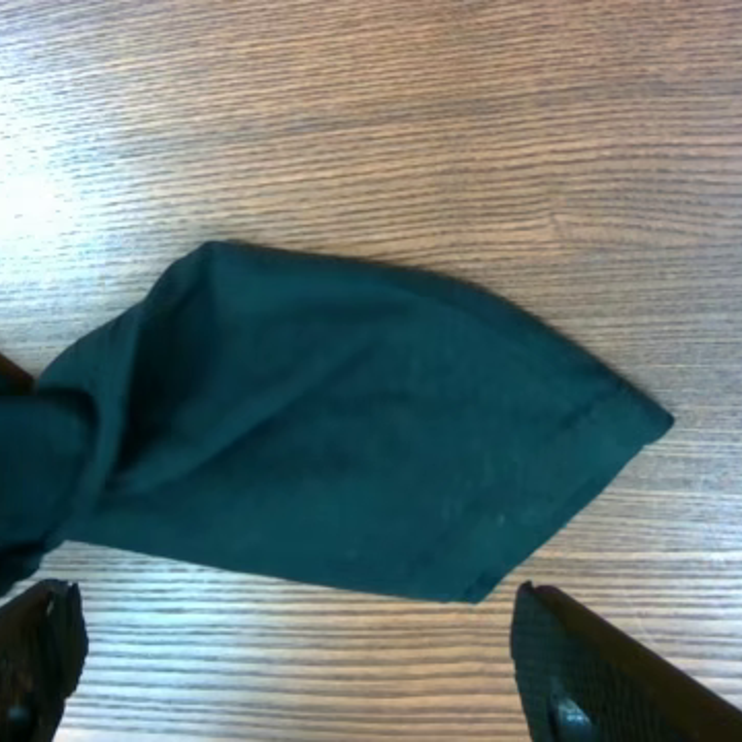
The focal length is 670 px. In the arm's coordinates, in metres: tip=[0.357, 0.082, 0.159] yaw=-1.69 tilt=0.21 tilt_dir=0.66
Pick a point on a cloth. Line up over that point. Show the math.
Cloth: pixel (324, 423)
Where the gripper would land: (366, 340)
Gap right in the picture ≈ -0.016 m
Gap up in the picture ≈ -0.035 m
Picture right, in the arm's axes = (cos(yaw), sin(yaw)) = (cos(-1.69), sin(-1.69)) = (-0.119, -0.993)
Picture up, in the arm's axes = (-sin(yaw), cos(yaw)) = (0.993, -0.119)
Move = gap right × picture right + gap up × picture up = -0.016 × (-0.119, -0.993) + (-0.035) × (0.993, -0.119) = (-0.033, 0.020) m
Goal = tip + move = (0.357, 0.082) + (-0.033, 0.020) = (0.324, 0.102) m
Distance to move = √((-0.033)² + 0.020²) = 0.039 m
Lined up before the move (within 0.02 m)? 0.039 ≥ 0.02, so no
